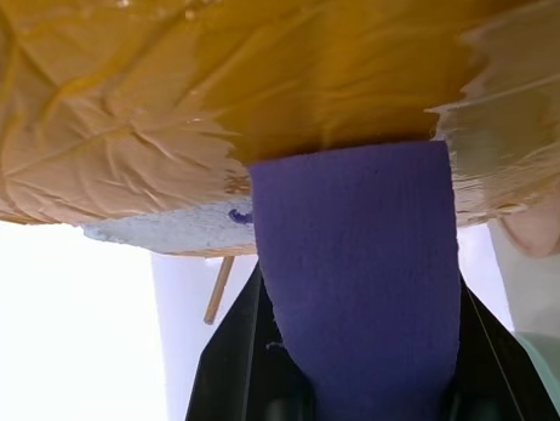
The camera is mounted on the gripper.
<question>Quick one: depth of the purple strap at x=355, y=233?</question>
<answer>Looks like 2.2 inches.</answer>
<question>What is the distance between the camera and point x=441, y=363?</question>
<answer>2.4 inches or so.</answer>
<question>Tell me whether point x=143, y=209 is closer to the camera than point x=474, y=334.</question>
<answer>No.</answer>
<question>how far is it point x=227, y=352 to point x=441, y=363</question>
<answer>It comes to 1.1 inches.</answer>
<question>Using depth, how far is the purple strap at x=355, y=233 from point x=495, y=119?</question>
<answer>1.0 inches</answer>
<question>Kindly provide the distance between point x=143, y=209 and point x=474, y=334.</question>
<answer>I get 2.3 inches.</answer>
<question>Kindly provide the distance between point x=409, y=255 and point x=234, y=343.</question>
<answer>Around 1.1 inches.</answer>
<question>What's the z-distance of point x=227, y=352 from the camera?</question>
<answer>Its depth is about 2.6 inches.</answer>
